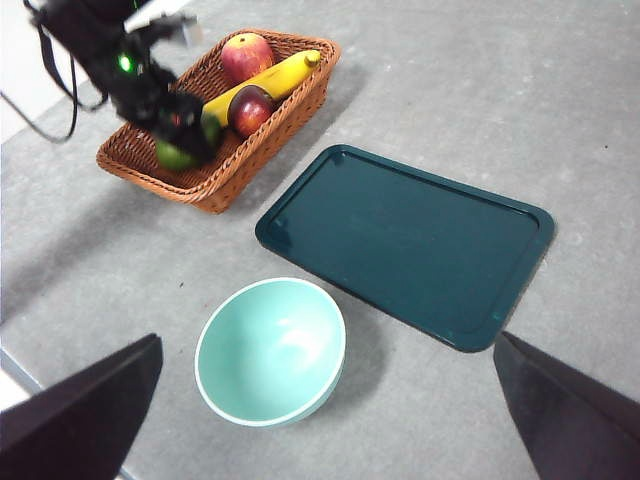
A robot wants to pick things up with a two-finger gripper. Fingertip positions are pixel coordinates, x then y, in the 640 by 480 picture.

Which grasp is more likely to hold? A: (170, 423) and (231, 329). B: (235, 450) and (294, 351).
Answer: B

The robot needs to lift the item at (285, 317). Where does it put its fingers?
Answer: [[208, 421], [283, 359]]

